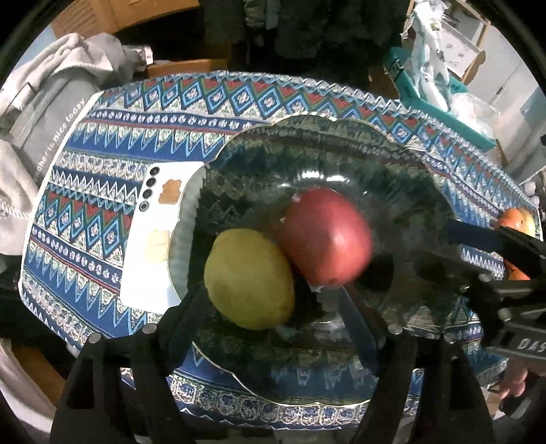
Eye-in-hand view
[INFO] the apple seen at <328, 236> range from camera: 12 centimeters.
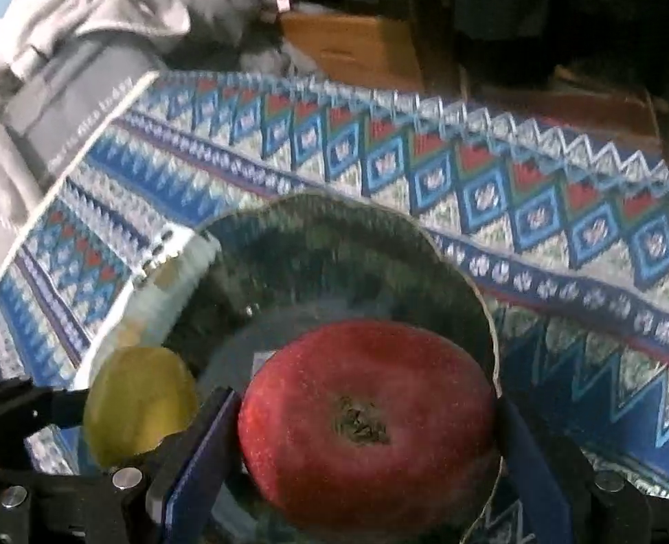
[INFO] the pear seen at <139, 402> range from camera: 16 centimeters.
